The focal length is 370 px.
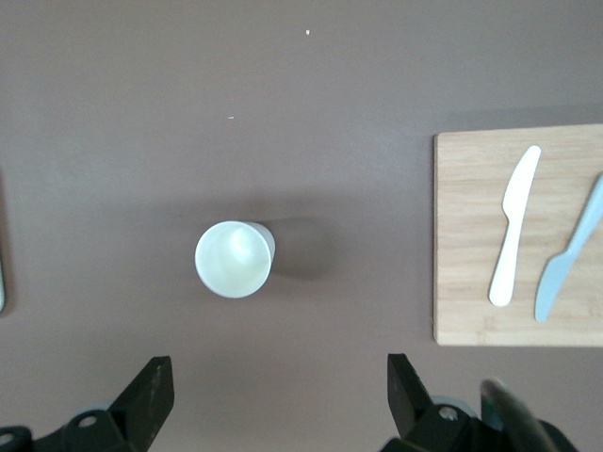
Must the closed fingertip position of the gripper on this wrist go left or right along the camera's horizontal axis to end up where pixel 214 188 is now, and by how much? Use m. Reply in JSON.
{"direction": "left", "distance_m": 0.095}

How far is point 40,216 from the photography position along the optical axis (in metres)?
0.459

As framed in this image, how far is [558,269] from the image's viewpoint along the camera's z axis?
38.7cm

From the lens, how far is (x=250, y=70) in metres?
0.411

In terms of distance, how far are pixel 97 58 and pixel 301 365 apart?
17.42 inches

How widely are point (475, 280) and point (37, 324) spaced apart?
55.2 cm

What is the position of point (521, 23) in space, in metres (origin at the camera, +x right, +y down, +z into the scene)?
(0.227, -0.213, 0.376)

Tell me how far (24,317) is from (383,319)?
467 mm

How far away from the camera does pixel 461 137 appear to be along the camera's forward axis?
0.383 metres

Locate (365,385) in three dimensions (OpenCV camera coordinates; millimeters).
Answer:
(75, 192, 441)

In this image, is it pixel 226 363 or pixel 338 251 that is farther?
pixel 226 363

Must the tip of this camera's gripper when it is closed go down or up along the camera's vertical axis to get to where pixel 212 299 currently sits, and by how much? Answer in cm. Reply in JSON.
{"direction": "down", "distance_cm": 3.0}

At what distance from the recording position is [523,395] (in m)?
0.422

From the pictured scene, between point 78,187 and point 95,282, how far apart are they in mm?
121

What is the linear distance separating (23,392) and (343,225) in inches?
19.27

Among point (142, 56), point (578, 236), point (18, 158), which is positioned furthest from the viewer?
point (18, 158)

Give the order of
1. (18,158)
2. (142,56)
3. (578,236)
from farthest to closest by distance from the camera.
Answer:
(18,158)
(142,56)
(578,236)

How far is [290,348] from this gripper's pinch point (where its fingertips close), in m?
0.296

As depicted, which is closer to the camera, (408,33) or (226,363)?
(408,33)

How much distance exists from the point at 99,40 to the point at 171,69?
9.4cm

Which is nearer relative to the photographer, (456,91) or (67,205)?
(456,91)

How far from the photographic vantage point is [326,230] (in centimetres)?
42.4

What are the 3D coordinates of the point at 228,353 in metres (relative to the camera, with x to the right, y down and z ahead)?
(-0.094, 0.158, 0.455)

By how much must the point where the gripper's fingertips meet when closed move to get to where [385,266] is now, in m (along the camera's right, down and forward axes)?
(0.106, -0.014, 0.258)

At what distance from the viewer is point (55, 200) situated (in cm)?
45.5

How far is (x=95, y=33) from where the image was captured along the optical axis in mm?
424

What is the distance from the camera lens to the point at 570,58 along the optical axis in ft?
1.230
